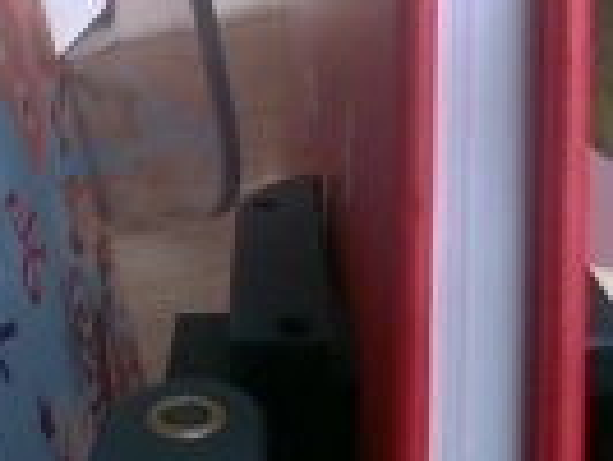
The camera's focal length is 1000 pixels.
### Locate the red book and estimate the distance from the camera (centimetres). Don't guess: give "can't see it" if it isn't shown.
(x=472, y=159), 6.9 centimetres

